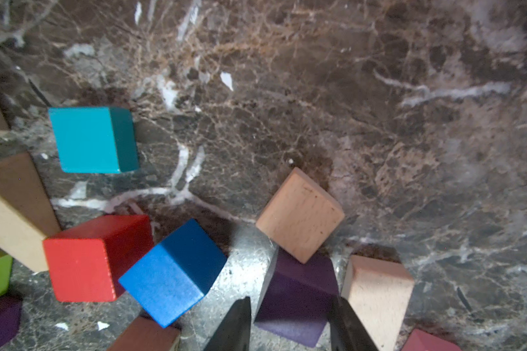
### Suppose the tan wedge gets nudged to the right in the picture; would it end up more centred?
no

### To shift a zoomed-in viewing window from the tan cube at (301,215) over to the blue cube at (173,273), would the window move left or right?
left

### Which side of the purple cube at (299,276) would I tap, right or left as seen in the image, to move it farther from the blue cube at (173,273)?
left

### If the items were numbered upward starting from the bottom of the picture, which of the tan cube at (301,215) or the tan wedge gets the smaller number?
the tan wedge

